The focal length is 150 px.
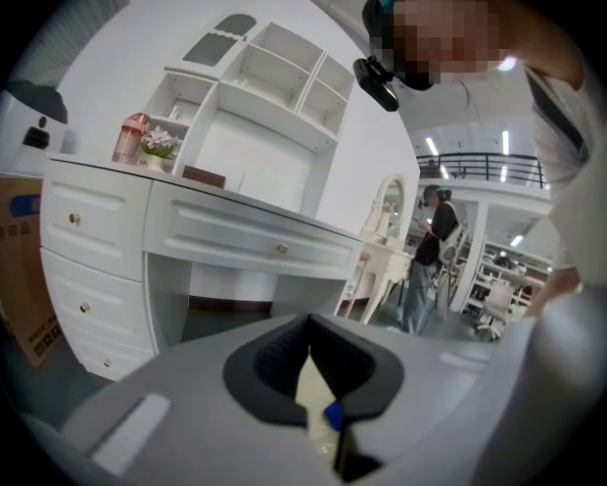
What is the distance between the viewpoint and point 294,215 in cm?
35.1

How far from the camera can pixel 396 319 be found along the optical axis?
151.8cm

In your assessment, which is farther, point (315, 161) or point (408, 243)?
point (408, 243)

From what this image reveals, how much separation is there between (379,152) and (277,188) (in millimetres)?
1148

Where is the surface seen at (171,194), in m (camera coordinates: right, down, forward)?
(-0.256, -0.093, 0.222)

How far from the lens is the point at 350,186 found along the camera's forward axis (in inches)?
45.85

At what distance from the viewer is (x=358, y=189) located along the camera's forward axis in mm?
1222

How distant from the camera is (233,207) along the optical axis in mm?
286

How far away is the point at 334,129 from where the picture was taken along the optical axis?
30.56 inches

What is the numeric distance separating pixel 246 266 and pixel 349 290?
755 millimetres

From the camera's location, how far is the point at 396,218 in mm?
1645

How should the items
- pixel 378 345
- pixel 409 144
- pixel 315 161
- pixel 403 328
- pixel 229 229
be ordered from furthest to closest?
pixel 409 144, pixel 403 328, pixel 315 161, pixel 229 229, pixel 378 345

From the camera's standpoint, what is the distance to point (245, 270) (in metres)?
0.94

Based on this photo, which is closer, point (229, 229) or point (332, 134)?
point (229, 229)

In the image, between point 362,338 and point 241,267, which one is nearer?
point 362,338

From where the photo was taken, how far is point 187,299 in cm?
75.0

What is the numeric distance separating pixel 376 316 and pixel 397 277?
714mm

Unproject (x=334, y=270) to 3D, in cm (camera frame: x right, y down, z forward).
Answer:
(9.9, 9.1, 46.5)

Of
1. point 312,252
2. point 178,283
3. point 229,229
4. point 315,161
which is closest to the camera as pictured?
point 229,229

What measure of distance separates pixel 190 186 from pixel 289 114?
676 mm

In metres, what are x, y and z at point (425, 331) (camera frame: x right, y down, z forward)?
(1.110, 0.820, 0.997)

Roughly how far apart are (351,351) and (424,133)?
21.492ft

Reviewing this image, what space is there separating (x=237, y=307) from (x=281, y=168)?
3.289 feet
